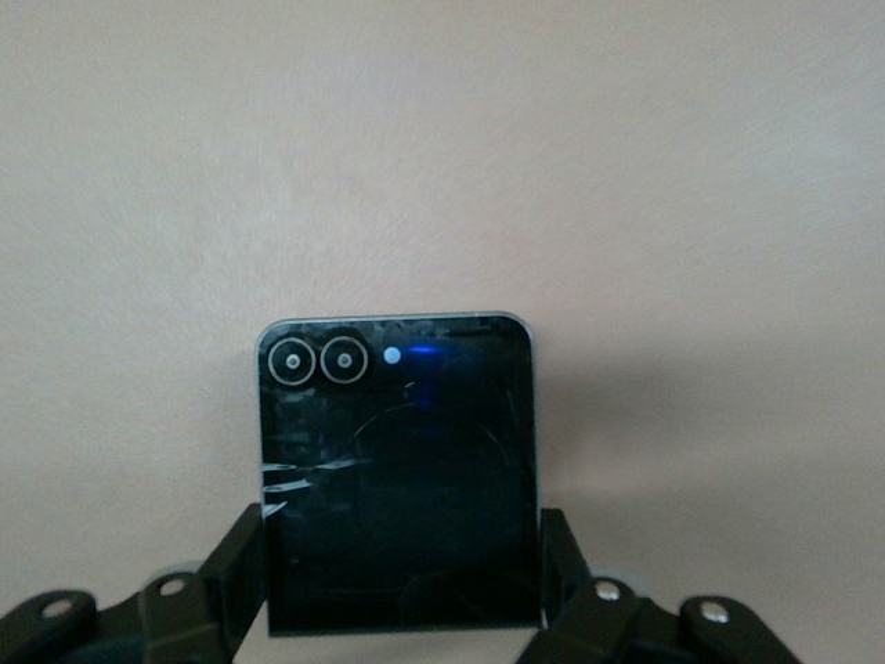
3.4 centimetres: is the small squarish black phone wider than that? Yes
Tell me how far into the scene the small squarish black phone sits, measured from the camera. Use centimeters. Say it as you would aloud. Fourteen centimetres
